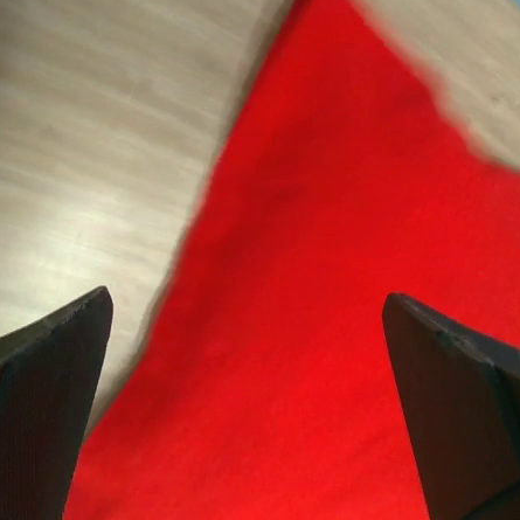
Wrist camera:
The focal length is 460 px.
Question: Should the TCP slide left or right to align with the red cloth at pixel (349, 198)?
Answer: right

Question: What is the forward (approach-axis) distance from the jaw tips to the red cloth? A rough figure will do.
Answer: approx. 13 cm

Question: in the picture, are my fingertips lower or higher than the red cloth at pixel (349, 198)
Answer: lower

